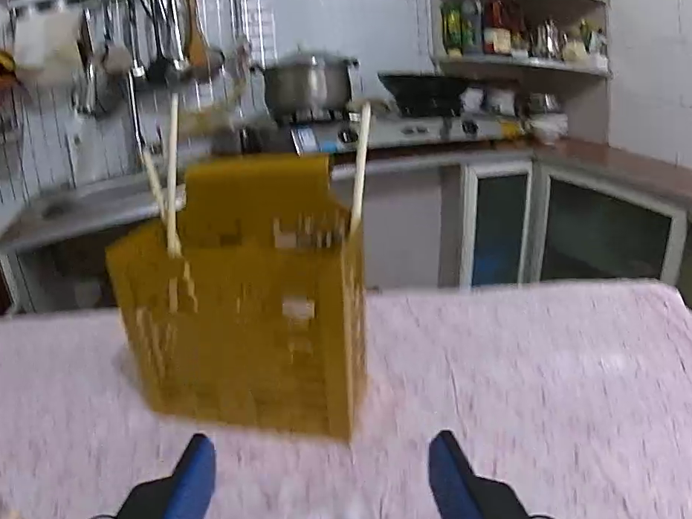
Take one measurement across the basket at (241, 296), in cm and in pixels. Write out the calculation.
Actual size ≈ 18.2 cm
Opposite edges: (233, 159), (237, 424)
Apparent size = √((237 - 233)² + (424 - 159)²) = 265 px
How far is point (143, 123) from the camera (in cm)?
125.8
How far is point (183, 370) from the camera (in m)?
0.295
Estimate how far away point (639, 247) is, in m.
1.071
